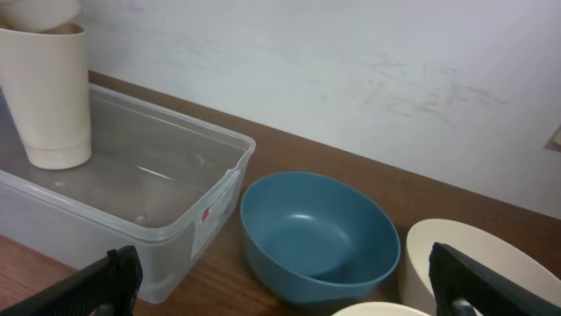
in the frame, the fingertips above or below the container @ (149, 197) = Below.
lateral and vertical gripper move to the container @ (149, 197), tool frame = Left 166 mm and down 126 mm.
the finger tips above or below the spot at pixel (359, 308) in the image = Above.
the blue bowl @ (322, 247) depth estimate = 349 mm.
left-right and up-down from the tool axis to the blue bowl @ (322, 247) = Right 53 mm and down 174 mm.
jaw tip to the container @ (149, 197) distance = 314 mm.
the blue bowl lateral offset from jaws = Right 53 mm.
